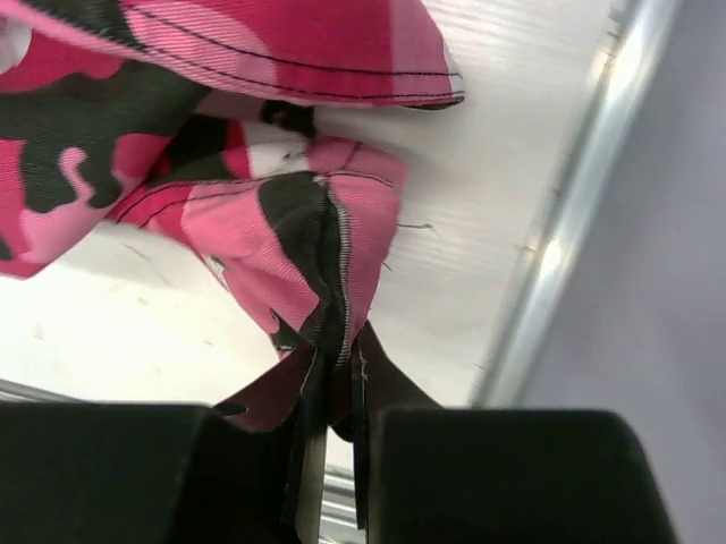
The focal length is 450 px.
In this picture, how far from the camera is point (699, 112)? Tell me briefly.
Answer: About 196 mm.
From the camera, how far is point (161, 354)? Tell me briefly.
Answer: It's roughly 315 mm from the lens.
How much is the distance from point (328, 159) to point (116, 484)? Tell me briefly.
Answer: Estimated: 195 mm.
Let me know the depth of point (483, 189). Tell me briefly.
Answer: I'd estimate 237 mm.
Is the gap between the camera and point (238, 358) smaller than 430 mm? Return a boolean.
Answer: True
Which is further into the scene, point (116, 484) or point (212, 57)? Tell me briefly.
Answer: The more distant is point (212, 57).
Depth to point (328, 159), please. Tell me briefly.
Answer: It's about 212 mm away.
